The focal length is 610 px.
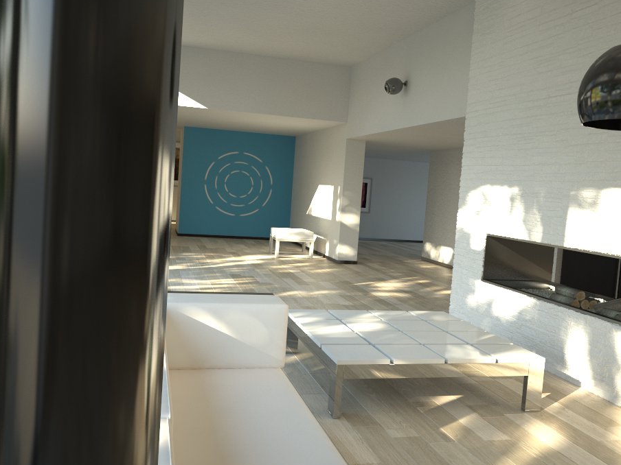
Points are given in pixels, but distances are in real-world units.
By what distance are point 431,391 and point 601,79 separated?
2.60 metres

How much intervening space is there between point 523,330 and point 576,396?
84cm

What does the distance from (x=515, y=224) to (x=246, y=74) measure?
17.8 ft

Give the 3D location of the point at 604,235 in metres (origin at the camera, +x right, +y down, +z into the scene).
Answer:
(1.83, 0.02, 3.79)

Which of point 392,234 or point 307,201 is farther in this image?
point 392,234

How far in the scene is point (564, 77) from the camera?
166 inches

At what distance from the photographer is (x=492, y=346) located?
3.60 metres

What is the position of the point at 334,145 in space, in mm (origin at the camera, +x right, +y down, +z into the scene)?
(390, -1430, 10000)

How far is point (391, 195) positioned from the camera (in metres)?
14.5

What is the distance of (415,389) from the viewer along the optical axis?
365 centimetres

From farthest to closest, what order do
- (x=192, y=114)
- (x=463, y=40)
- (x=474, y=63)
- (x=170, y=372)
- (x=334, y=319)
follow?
(x=192, y=114) → (x=463, y=40) → (x=474, y=63) → (x=334, y=319) → (x=170, y=372)

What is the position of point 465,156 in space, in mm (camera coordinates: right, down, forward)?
(1403, -688, 5497)

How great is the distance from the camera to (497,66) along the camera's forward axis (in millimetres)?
5049

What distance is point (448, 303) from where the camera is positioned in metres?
6.68

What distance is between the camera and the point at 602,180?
150 inches

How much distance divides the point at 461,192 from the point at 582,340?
6.48 ft

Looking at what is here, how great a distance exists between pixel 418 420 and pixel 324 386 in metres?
0.65

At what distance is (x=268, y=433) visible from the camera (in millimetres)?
1963

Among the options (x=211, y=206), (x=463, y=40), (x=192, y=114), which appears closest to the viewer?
(x=463, y=40)

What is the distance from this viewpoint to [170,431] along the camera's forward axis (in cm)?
126

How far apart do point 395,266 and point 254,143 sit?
14.5 feet

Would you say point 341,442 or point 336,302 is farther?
point 336,302

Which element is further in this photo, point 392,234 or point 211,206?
point 392,234
